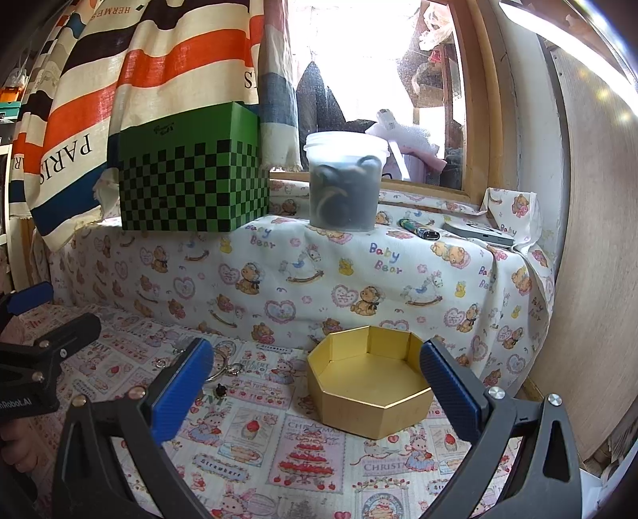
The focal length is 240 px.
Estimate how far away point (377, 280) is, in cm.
24.0
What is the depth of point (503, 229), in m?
0.274
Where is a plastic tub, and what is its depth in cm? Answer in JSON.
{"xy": [346, 163], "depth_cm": 22.4}
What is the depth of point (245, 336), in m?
0.289
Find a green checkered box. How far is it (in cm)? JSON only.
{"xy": [189, 168], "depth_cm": 20.4}
